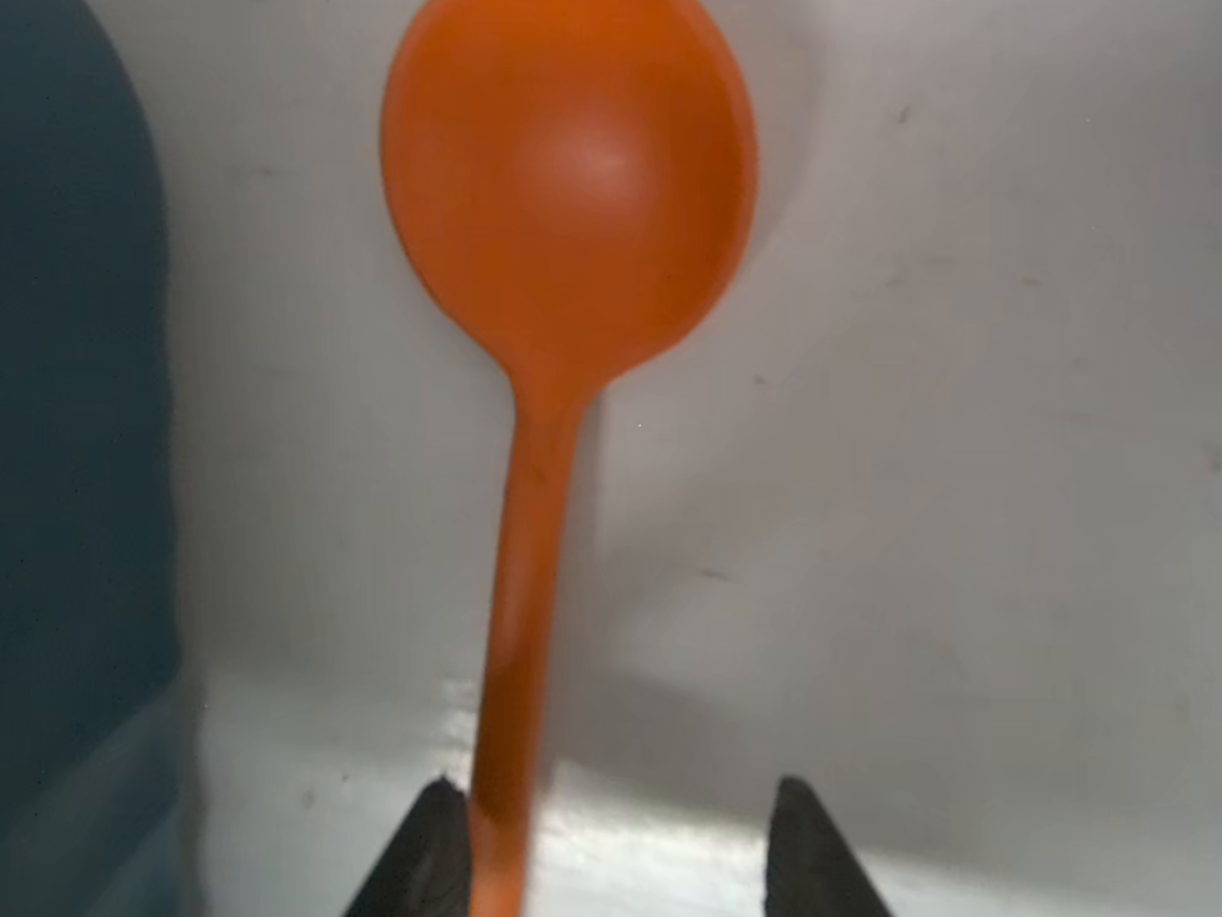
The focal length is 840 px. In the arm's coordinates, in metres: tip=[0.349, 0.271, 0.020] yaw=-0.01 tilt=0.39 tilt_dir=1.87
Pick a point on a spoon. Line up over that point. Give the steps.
Spoon: pixel (570, 138)
Spot straight below the gripper: (605, 770)
Gap right in the image ≈ -0.003 m
Gap up in the image ≈ 0.071 m
Image right, in the arm's axes = (cos(yaw), sin(yaw)) = (cos(-0.01), sin(-0.01)) = (1.000, -0.010)
Image up, in the arm's axes = (-sin(yaw), cos(yaw)) = (0.010, 1.000)
Move = gap right · image right + gap up · image up = -0.003 · (1.000, -0.010) + 0.071 · (0.010, 1.000) = (-0.002, 0.071) m
Goal = tip + move = (0.349, 0.271) + (-0.002, 0.071) = (0.347, 0.342) m
Length of the move = √((-0.002)² + 0.071²) = 0.071 m
Already lined up (within 0.02 m)? 0.071 ≥ 0.02, so no
